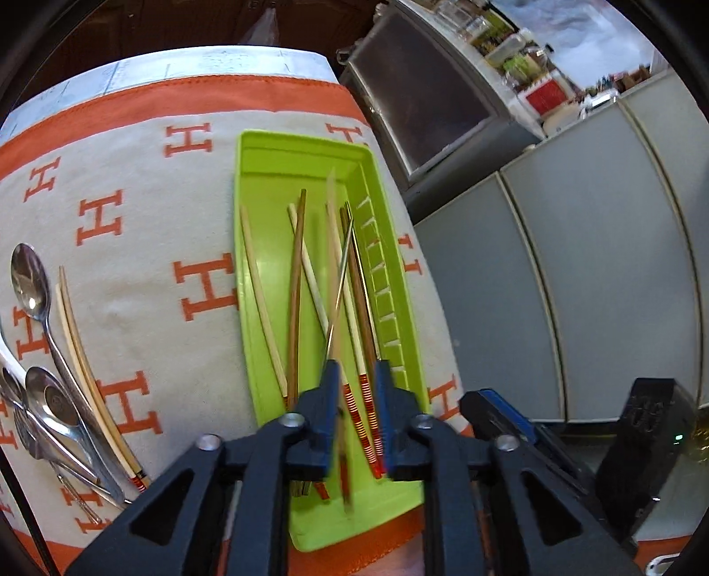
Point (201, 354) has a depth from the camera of 16.5 cm.
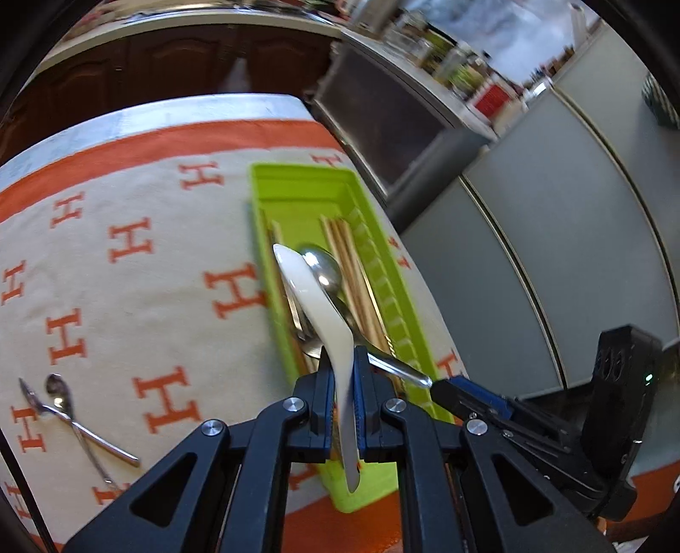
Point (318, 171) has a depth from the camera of 25.5 cm.
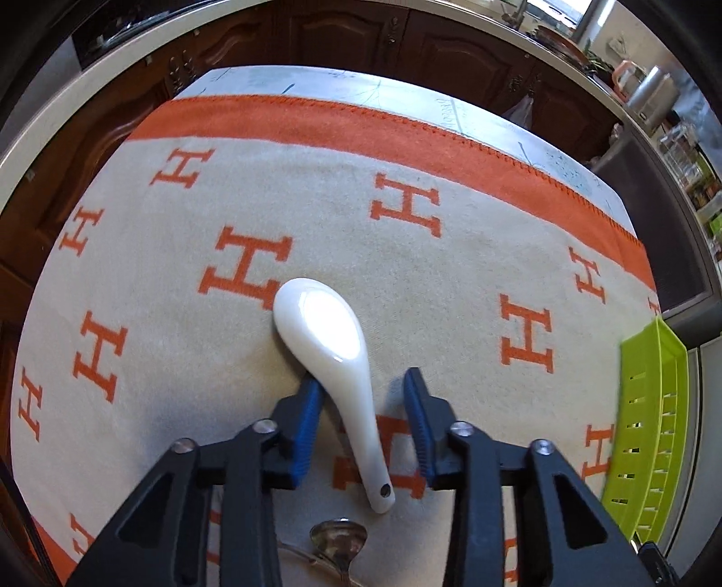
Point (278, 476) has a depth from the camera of 6.5 cm.
